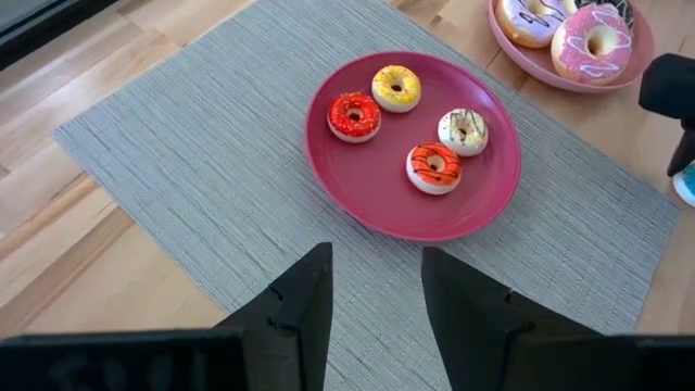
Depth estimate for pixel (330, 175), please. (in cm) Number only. 31.7
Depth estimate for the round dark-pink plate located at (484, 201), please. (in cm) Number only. 32.3
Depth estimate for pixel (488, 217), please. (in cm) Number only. 30.2
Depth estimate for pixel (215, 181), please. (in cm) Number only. 31.2
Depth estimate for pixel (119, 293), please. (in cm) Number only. 27.1
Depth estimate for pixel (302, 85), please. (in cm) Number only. 36.0
